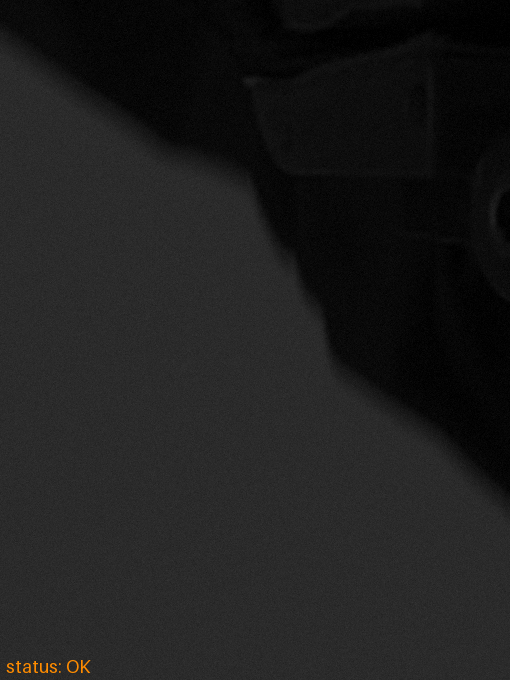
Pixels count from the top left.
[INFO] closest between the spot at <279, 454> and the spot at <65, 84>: The spot at <279, 454>.
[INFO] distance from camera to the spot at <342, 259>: 29.2 centimetres.
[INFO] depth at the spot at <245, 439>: 34.3 centimetres.
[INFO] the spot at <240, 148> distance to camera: 32.4 centimetres.
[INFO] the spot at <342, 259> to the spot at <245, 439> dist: 7.8 centimetres.
